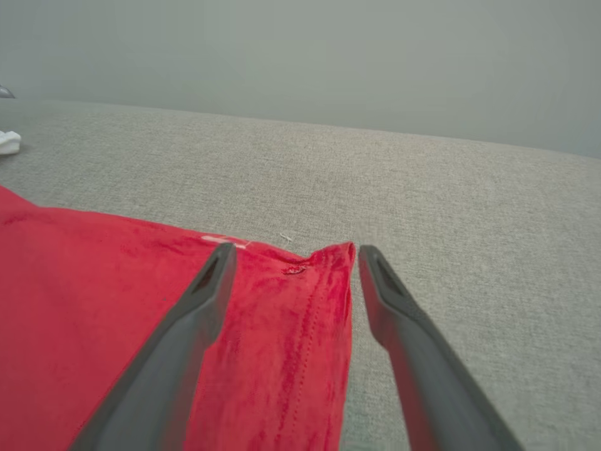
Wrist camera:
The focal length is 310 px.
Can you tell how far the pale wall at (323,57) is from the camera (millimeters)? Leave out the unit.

427

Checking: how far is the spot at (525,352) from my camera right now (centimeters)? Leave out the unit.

15.0

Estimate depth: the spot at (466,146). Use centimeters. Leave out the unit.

29.1

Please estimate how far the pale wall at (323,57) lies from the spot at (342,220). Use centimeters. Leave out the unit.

32.1

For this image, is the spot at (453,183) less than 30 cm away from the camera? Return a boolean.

True

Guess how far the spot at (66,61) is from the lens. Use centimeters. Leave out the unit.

52.0

